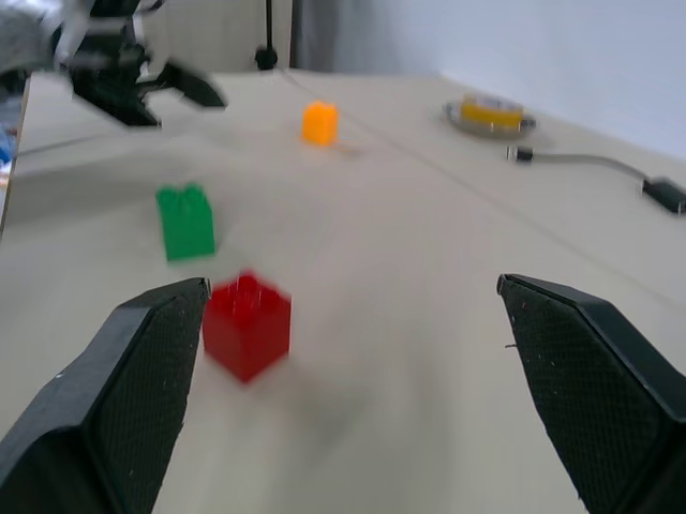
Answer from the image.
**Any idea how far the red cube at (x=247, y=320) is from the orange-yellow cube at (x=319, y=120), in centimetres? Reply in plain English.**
The red cube at (x=247, y=320) and the orange-yellow cube at (x=319, y=120) are 35.7 centimetres apart.

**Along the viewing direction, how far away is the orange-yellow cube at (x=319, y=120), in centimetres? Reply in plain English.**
The orange-yellow cube at (x=319, y=120) has a depth from the camera of 49.1 centimetres.

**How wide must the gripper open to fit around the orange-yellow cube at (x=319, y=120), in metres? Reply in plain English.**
To grasp the orange-yellow cube at (x=319, y=120), the gripper must open about 0.041 metres.

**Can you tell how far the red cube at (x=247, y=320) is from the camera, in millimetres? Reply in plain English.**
The red cube at (x=247, y=320) has a depth from the camera of 186 millimetres.

